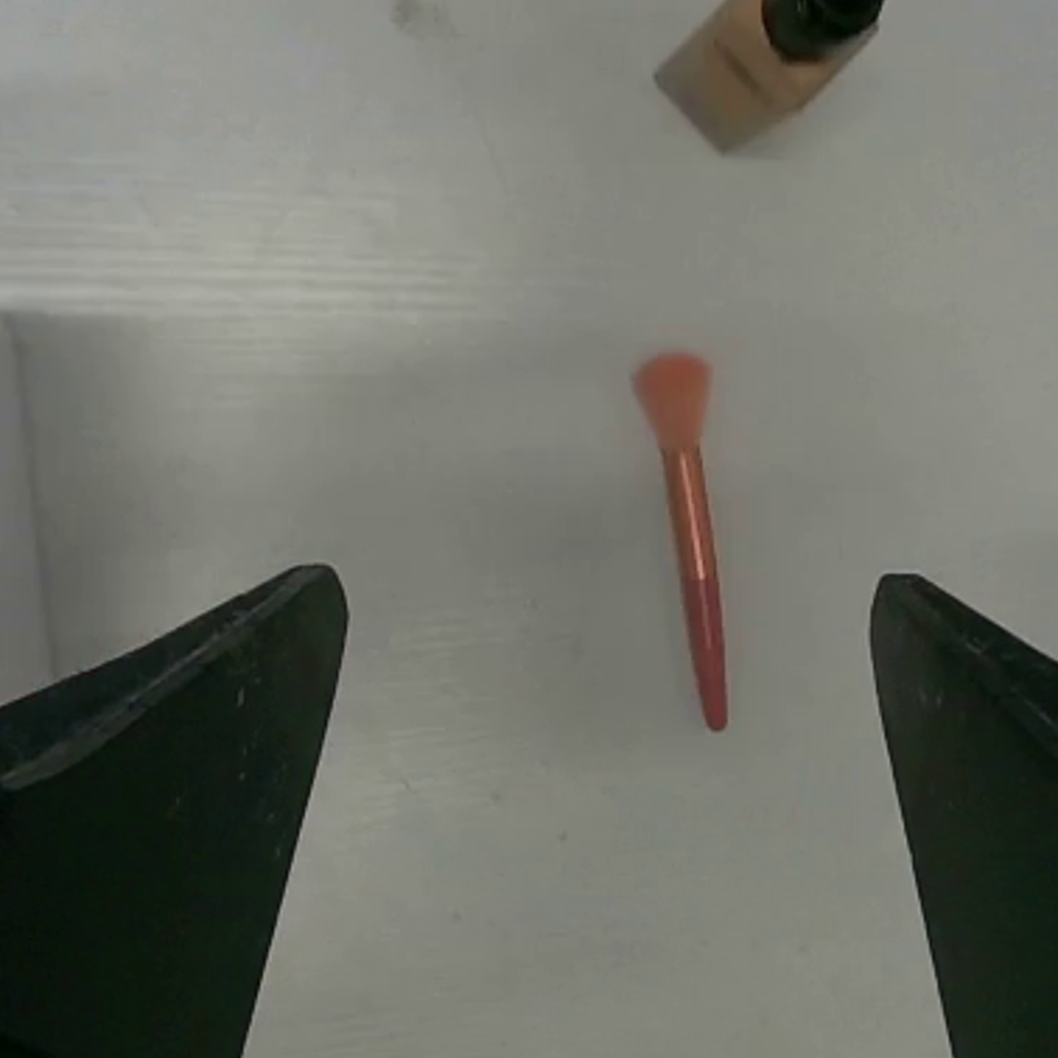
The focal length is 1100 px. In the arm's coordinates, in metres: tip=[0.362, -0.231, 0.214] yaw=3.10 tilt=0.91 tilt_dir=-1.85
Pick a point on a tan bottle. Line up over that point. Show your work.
Tan bottle: pixel (743, 57)
Where the gripper would land: (452, 513)
Offset right in the image ~ 0.065 m
Offset up in the image ~ 0.119 m
Image right, in the arm's axes = (cos(yaw), sin(yaw)) = (cos(3.10), sin(3.10)) = (-0.999, 0.042)
Image up, in the arm's axes = (-sin(yaw), cos(yaw)) = (-0.042, -0.999)
Move = offset right * image right + offset up * image up = 0.065 * (-0.999, 0.042) + 0.119 * (-0.042, -0.999) = (-0.070, -0.116) m
Goal = tip + move = (0.362, -0.231) + (-0.070, -0.116) = (0.292, -0.347) m
Distance to move = sqrt((-0.070)**2 + (-0.116)**2) = 0.135 m
Lined up already (within 0.02 m)? 0.135 >= 0.02, so no
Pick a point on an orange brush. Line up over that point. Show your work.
Orange brush: pixel (687, 535)
Where the gripper would land: (452, 513)
Offset right in the image ~ 0.072 m
Offset up in the image ~ -0.007 m
Image right, in the arm's axes = (cos(yaw), sin(yaw)) = (cos(3.10), sin(3.10)) = (-0.999, 0.042)
Image up, in the arm's axes = (-sin(yaw), cos(yaw)) = (-0.042, -0.999)
Move = offset right * image right + offset up * image up = 0.072 * (-0.999, 0.042) + (-0.007) * (-0.042, -0.999) = (-0.072, 0.010) m
Goal = tip + move = (0.362, -0.231) + (-0.072, 0.010) = (0.290, -0.221) m
Distance to move = sqrt((-0.072)**2 + 0.010**2) = 0.073 m
Lined up already (within 0.02 m)? 0.073 >= 0.02, so no
